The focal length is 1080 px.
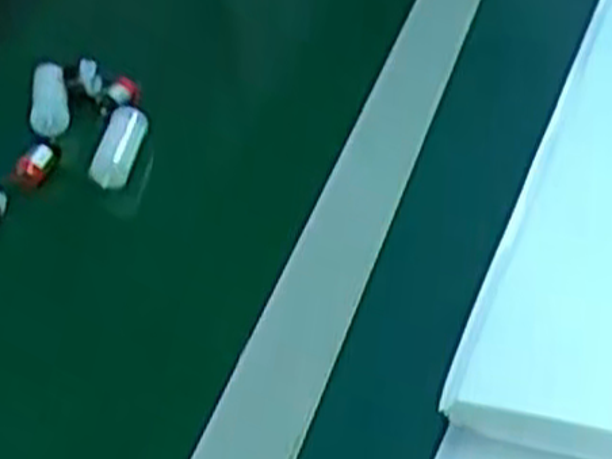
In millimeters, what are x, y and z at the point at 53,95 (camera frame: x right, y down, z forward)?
(-147, -78, 645)

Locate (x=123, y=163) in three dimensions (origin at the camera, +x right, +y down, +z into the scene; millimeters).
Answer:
(-96, -35, 583)

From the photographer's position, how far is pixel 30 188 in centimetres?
59.7

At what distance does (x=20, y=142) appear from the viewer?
63.8 cm

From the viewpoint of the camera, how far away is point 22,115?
64.3 cm

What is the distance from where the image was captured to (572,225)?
0.886 metres

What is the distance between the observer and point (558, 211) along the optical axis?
864 mm

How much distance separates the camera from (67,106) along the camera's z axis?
25.17 inches

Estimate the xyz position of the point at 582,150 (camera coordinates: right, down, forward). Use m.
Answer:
(0.212, -0.060, 0.821)

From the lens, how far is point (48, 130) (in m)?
0.636

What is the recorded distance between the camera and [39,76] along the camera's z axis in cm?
65.8

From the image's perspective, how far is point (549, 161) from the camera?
81.8cm
